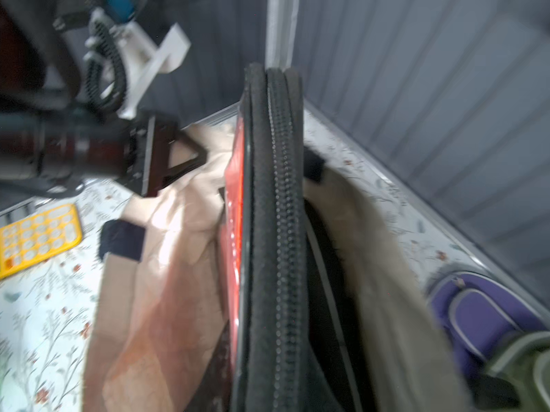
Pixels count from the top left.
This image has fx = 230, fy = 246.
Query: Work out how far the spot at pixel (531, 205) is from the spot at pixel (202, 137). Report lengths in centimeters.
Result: Approximately 48cm
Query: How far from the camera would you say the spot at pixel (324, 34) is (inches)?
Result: Approximately 20in
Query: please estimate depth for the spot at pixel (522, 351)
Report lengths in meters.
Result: Approximately 0.33m
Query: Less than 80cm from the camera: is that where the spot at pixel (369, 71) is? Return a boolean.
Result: True
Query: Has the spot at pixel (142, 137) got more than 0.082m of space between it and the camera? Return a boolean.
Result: True
